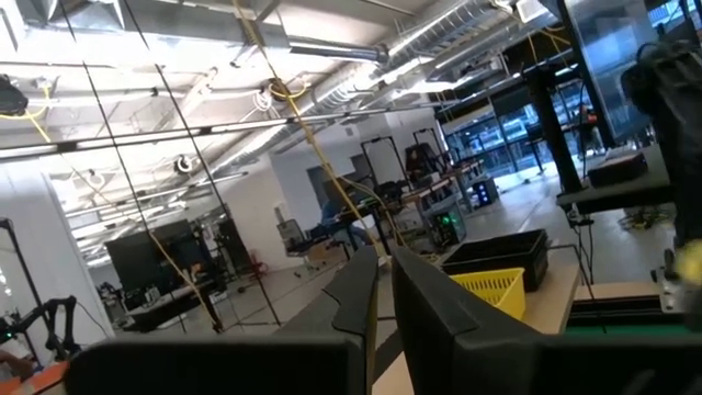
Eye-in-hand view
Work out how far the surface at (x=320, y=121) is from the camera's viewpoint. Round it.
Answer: around 552 cm
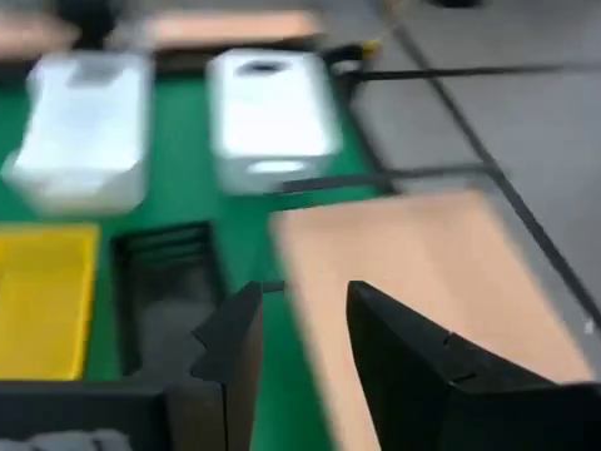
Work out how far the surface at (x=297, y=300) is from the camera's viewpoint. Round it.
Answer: around 30 cm
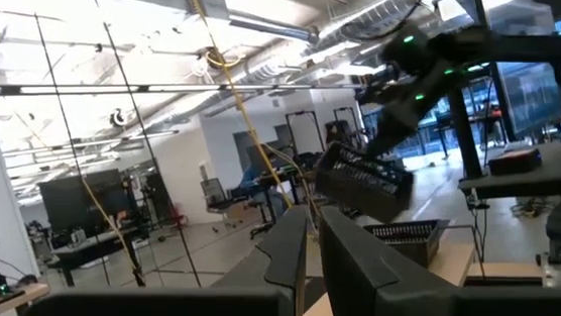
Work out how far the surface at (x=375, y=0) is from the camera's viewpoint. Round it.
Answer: around 403 cm
